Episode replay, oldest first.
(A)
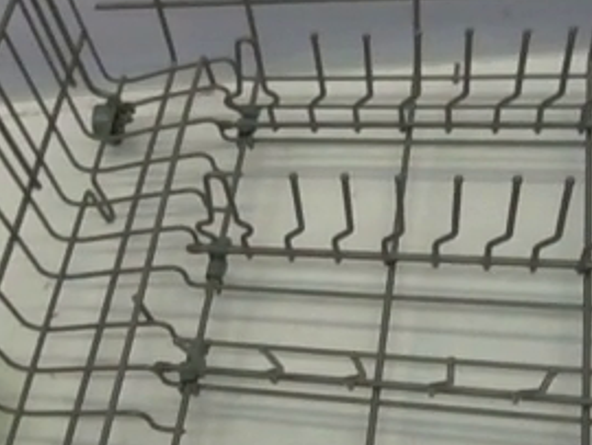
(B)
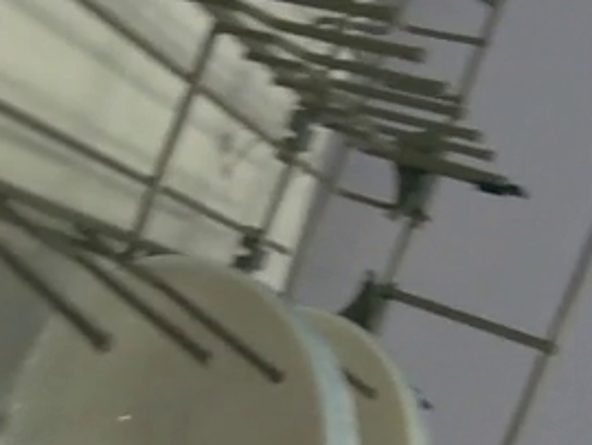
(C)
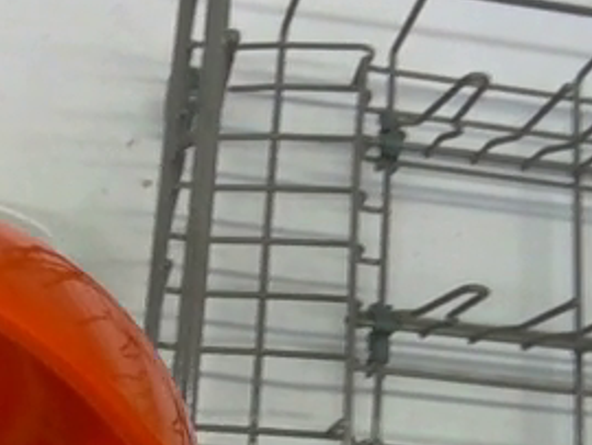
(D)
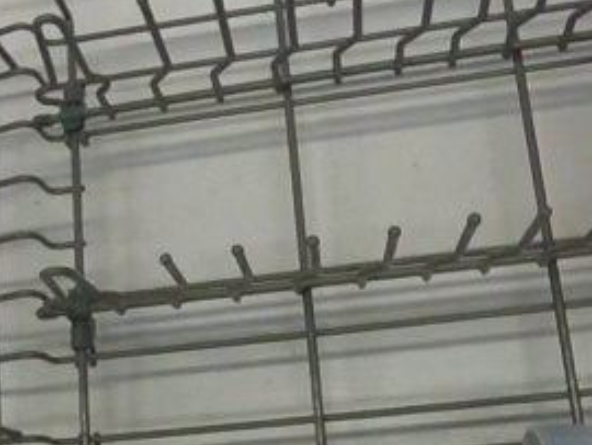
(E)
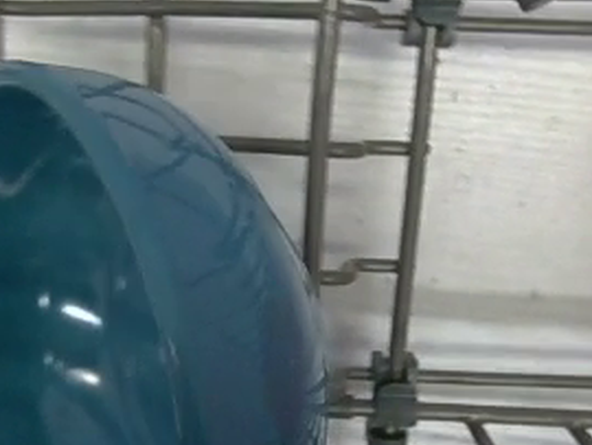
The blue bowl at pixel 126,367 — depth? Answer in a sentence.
It's 18.4 cm away.

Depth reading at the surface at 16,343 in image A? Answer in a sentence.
The depth is 55.3 cm.

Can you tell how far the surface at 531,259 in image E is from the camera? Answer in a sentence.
It's roughly 24.4 cm from the lens.

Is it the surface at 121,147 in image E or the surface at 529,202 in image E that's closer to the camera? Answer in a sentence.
The surface at 121,147 in image E is in front.

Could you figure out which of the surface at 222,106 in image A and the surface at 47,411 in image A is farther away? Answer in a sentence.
The surface at 222,106 in image A sits farther back.

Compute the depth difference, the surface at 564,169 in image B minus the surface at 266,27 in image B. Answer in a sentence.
Depth difference is 11.6 cm.

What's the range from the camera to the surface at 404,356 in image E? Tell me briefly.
Close to 23.0 cm.

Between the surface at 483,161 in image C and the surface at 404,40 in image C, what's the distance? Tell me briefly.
Somewhere around 8.5 cm.

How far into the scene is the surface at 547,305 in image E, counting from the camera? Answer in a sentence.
It's roughly 24.6 cm from the lens.

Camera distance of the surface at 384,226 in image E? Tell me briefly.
24.0 cm or so.

